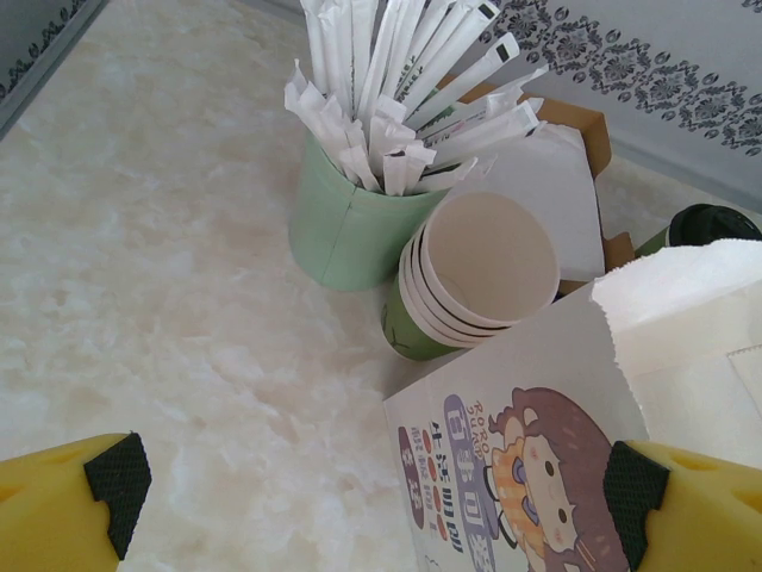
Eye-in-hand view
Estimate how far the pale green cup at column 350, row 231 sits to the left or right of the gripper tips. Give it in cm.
Left by 1.8 centimetres
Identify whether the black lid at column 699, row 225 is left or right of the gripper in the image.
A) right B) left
A) right
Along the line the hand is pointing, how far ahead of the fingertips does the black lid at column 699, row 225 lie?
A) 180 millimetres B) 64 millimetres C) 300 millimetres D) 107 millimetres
C) 300 millimetres
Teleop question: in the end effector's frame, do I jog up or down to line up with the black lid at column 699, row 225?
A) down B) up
A) down
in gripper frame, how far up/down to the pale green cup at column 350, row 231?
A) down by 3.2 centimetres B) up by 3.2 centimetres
A) down by 3.2 centimetres
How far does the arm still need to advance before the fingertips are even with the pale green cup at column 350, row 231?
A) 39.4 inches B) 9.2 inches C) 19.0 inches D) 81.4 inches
B) 9.2 inches
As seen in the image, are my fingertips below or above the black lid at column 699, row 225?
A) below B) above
A) below
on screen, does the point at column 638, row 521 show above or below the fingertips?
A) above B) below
B) below
